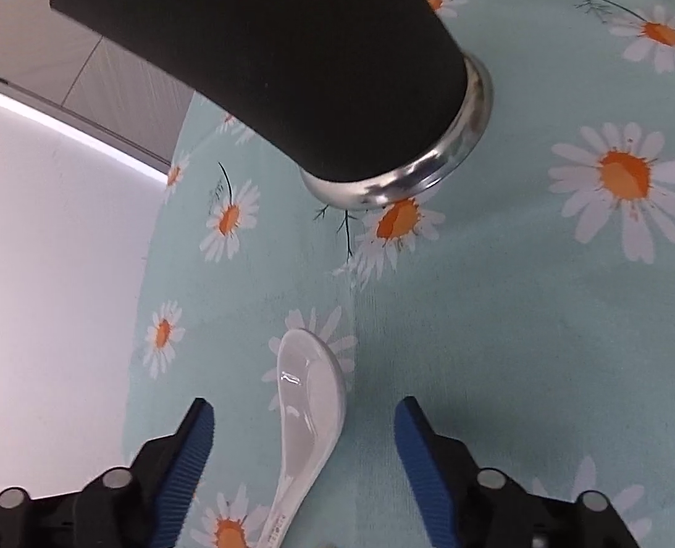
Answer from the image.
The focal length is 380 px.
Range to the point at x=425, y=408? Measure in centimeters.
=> 12.7 centimeters
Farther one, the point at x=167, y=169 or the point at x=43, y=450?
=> the point at x=167, y=169
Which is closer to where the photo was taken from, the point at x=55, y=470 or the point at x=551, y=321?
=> the point at x=551, y=321
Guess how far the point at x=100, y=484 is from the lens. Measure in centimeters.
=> 6.3 centimeters
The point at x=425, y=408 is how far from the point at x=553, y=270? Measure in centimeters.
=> 6.7 centimeters
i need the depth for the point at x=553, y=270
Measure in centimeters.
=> 11.6 centimeters
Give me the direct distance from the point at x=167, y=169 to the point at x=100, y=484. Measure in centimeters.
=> 171.5 centimeters
